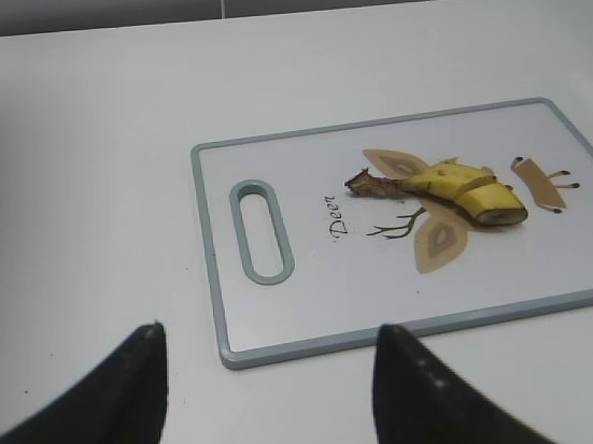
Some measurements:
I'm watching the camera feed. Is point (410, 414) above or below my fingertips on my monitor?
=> In the picture, point (410, 414) is below the fingertips.
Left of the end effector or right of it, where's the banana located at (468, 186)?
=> Right, as far as I can tell.
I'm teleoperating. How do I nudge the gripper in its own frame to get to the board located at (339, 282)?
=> Move 6 cm right, 11 cm down and 26 cm forward.
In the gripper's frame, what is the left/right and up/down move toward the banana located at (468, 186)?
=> You'd move 16 cm right and 5 cm down.
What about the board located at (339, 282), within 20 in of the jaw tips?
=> Yes
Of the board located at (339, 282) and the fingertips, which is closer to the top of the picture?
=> The board located at (339, 282) is nearer the top of the picture than the fingertips.
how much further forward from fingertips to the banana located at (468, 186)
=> Still 31 cm.
